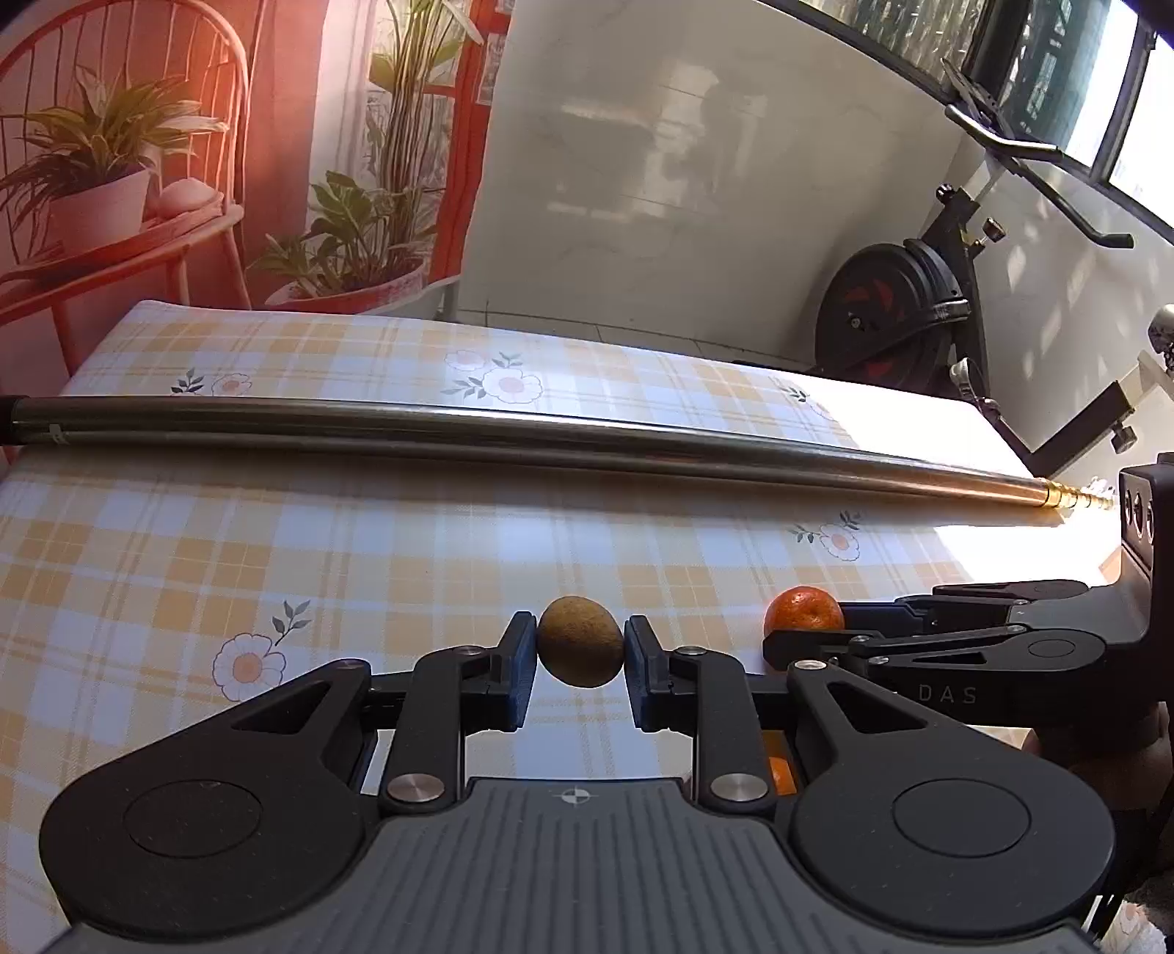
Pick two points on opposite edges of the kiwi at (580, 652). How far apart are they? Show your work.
True size: about 2.4 cm
Edges: (580, 596), (580, 687)
Apparent size = 687 - 596 = 91 px
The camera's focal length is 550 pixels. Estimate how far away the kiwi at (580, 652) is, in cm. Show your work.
Distance from the camera = focal length * true size / apparent size = 550 * 2.4 / 91 = 14.5 cm
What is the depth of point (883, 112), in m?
1.02
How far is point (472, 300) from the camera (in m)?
1.33
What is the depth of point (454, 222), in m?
0.96
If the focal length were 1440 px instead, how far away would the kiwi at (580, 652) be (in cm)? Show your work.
Distance from the camera = focal length * true size / apparent size = 1440 * 2.4 / 91 = 38.0 cm
